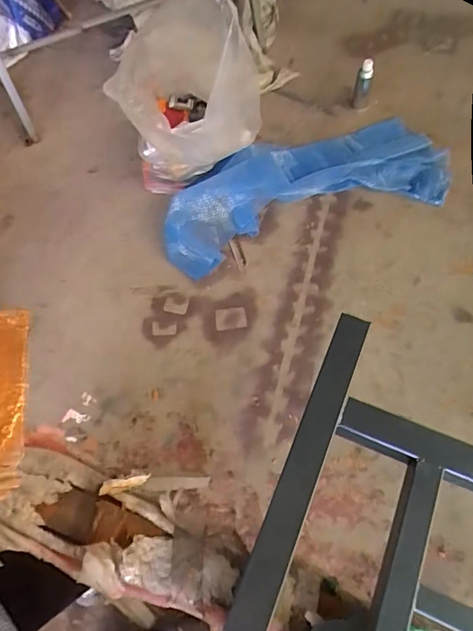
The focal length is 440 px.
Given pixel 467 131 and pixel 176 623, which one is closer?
pixel 176 623

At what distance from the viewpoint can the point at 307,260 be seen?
160.6 centimetres

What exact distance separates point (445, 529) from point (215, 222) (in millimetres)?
1197

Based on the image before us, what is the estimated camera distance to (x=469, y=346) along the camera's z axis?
138.6 centimetres

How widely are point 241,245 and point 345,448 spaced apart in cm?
79.5

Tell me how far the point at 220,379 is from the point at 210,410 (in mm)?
99

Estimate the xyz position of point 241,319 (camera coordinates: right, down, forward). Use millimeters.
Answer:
(17, 15, 1458)

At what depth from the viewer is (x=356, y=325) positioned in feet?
1.82

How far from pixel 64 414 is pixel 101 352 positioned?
0.23 m

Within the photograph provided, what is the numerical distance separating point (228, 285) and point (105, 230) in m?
0.57

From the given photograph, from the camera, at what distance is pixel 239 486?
1223 millimetres

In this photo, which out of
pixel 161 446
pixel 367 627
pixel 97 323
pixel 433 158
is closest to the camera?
pixel 367 627

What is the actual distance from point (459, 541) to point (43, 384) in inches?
49.59

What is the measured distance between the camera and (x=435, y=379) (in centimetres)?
136.3

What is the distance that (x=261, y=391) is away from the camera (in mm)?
1336

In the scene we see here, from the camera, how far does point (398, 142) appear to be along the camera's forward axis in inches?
74.86

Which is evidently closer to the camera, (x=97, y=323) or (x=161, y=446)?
(x=161, y=446)

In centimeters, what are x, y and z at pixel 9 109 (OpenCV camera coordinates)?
(-104.4, -94.5, 201.8)

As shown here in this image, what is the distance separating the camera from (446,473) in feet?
1.60

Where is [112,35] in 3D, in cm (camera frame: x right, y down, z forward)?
(-68.4, -154.8, 243.3)

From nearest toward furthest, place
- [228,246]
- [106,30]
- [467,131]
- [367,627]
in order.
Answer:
[367,627] < [228,246] < [467,131] < [106,30]

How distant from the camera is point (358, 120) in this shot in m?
2.05

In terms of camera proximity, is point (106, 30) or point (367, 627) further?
point (106, 30)
